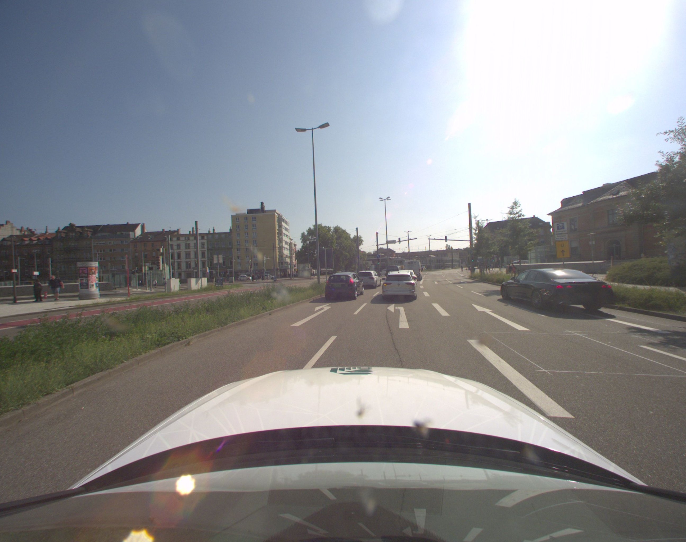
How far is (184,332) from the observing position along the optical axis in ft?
18.3

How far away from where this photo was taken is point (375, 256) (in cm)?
3983

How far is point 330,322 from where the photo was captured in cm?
760

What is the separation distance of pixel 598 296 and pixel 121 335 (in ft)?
41.5

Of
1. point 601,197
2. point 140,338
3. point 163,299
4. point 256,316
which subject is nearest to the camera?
point 140,338

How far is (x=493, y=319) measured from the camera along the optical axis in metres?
7.62

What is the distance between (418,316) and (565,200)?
2367 inches

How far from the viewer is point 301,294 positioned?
13293 mm

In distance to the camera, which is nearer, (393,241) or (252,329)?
(252,329)

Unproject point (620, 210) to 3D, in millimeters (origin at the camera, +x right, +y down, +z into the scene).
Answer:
(9200, -1960, 8658)

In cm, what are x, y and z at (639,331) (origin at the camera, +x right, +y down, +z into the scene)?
(664, 140, 586)

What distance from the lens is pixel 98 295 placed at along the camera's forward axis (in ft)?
65.0

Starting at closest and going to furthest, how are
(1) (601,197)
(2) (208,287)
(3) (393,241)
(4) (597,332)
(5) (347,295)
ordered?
(4) (597,332) < (5) (347,295) < (2) (208,287) < (3) (393,241) < (1) (601,197)

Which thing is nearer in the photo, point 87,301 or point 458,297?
point 458,297

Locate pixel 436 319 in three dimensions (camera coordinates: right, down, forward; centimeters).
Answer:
(271, 150, 787)

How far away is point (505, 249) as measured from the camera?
19184 mm

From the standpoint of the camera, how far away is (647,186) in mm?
7896

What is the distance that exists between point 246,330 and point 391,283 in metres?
7.26

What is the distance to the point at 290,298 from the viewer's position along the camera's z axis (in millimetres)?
11490

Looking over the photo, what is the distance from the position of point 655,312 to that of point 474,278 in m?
25.1

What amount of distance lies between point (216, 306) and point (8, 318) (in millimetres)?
13126

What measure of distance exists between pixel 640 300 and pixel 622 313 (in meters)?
1.09

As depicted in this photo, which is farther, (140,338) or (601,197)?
(601,197)
